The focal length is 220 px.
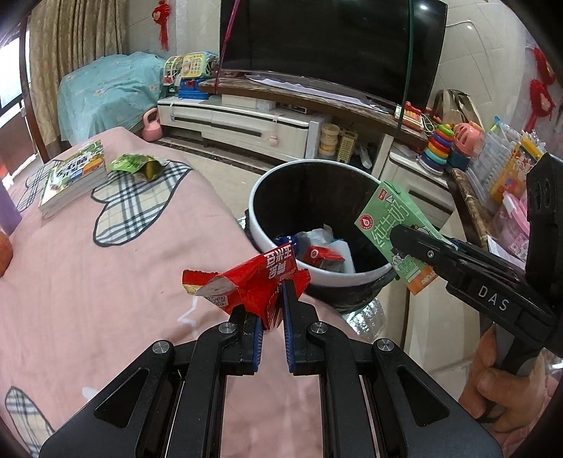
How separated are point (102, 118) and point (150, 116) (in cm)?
40.0

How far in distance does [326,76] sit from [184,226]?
1097 millimetres

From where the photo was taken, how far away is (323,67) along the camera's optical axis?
0.858 m

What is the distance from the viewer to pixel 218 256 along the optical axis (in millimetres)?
214

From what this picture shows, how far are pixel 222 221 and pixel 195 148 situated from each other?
51.04 inches

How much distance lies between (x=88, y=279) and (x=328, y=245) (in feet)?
1.109

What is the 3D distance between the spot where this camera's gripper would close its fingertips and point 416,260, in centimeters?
10.8

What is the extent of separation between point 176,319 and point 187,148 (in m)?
1.415

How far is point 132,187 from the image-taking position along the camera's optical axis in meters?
0.286

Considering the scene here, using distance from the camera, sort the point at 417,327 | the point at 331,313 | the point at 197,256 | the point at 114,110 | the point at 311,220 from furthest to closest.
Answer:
the point at 114,110 → the point at 417,327 → the point at 311,220 → the point at 197,256 → the point at 331,313

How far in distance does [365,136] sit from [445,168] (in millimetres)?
504

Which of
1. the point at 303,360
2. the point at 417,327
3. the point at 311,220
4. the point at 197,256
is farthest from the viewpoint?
the point at 417,327

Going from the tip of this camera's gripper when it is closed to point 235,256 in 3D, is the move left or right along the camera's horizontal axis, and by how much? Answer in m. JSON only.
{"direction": "left", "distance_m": 0.035}

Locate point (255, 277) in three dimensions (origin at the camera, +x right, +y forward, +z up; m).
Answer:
(-0.007, 0.101, -0.022)

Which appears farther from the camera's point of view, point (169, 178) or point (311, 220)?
point (311, 220)

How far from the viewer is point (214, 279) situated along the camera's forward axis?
9.2 centimetres

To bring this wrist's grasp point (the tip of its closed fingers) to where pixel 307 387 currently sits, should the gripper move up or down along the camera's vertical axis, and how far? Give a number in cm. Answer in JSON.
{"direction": "down", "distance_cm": 9.1}

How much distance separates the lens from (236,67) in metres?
1.057

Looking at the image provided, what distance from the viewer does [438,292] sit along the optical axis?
1.788 feet

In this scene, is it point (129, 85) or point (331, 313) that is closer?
point (331, 313)

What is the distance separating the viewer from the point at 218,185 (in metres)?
1.089

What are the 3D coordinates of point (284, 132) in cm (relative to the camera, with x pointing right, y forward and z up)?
(6.9, 100.8, 49.7)

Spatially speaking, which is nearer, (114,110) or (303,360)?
(303,360)

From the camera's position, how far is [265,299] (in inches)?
3.97

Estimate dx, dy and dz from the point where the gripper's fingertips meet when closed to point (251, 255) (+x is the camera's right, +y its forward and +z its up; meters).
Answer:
(-0.019, 0.084, 0.011)

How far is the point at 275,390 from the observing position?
0.459 feet

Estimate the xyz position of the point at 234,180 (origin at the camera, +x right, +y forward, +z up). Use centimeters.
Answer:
(-19.2, 111.8, 27.2)
